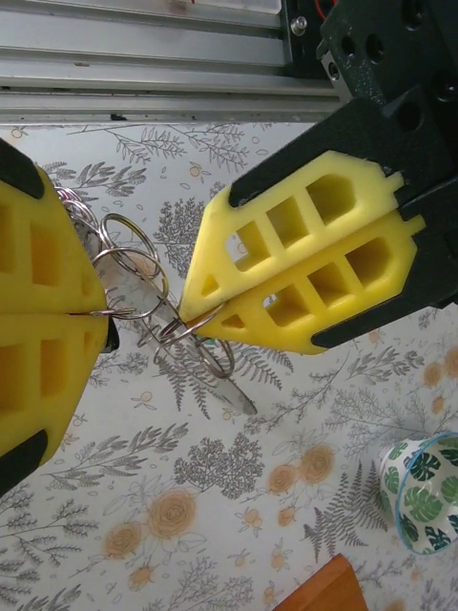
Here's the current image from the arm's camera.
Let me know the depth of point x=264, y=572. The camera is 351 millimeters from point x=264, y=572.
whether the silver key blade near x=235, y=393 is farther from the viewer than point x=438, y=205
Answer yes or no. yes
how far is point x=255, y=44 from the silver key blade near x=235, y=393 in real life 293 millimeters or so.
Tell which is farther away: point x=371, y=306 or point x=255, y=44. That would be point x=255, y=44.
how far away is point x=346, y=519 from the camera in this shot About 388 millimeters from the camera.
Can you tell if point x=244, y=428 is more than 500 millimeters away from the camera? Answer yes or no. no
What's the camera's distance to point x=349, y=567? Roughly 373 millimeters.
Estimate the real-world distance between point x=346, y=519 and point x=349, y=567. 43 millimeters
